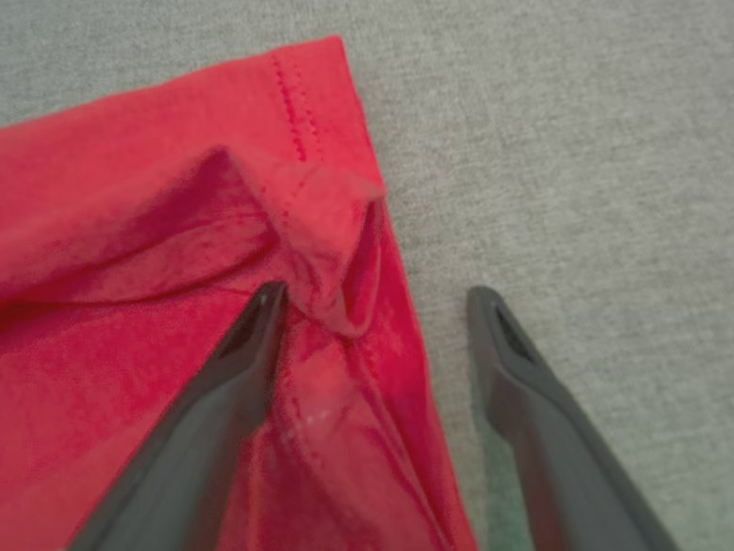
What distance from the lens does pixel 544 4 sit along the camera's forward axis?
13.1cm

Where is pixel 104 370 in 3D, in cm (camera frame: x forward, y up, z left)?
(9.9, -2.0, 5.6)

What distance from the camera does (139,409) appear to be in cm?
9.7

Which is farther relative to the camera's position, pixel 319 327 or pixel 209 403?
pixel 319 327

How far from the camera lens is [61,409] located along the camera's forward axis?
9.7cm

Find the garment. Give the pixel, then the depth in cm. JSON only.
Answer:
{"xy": [66, 314], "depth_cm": 10.3}

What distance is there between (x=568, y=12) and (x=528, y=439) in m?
0.123

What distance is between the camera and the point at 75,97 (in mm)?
126

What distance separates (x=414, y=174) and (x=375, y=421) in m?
0.059

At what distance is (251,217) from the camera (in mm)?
105

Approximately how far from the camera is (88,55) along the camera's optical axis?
13.2 cm

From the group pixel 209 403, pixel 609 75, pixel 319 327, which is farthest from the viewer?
pixel 609 75

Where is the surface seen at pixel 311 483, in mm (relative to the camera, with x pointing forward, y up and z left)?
(90, -41, 11)

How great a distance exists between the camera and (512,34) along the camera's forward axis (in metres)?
0.127

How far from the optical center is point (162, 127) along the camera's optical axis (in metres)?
0.110

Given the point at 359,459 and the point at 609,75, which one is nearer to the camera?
the point at 359,459

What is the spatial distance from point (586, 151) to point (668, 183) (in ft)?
0.070

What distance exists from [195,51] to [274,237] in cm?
6.8
